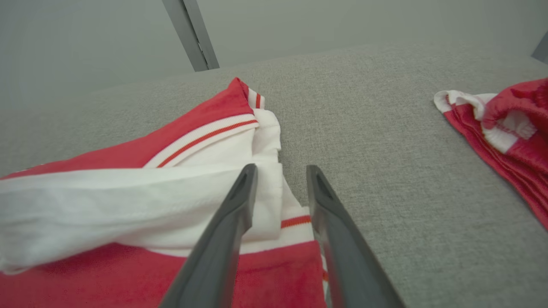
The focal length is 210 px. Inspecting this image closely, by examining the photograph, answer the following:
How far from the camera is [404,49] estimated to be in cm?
25.6

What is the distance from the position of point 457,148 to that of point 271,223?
138mm

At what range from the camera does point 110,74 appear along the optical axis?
1.951 ft

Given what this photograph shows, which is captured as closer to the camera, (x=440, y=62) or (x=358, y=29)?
(x=440, y=62)

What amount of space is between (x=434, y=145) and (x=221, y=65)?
0.57m

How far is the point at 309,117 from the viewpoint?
18.5 centimetres

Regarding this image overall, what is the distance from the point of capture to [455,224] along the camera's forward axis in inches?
4.39

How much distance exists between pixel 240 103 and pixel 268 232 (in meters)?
0.12

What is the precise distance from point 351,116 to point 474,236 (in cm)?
11.1

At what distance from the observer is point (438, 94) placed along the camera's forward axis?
0.17 metres

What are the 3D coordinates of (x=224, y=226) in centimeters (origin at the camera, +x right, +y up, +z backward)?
(-1.7, -2.6, -7.5)

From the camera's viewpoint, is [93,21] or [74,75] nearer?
[93,21]

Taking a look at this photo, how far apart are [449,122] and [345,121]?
7.8 cm

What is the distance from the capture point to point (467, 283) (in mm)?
94

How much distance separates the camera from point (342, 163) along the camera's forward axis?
14.8 centimetres

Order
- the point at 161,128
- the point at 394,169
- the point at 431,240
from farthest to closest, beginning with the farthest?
the point at 161,128 > the point at 394,169 > the point at 431,240

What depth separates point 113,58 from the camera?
563 mm

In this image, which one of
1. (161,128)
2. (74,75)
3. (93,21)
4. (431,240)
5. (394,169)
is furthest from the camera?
(74,75)

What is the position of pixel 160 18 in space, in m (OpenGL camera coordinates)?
(-0.276, 0.328, -0.501)

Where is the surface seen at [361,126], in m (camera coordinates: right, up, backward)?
(0.070, 0.021, -0.169)

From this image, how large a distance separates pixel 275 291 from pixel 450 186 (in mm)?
119

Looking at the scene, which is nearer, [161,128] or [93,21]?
[161,128]

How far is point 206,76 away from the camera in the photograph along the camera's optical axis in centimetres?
28.6
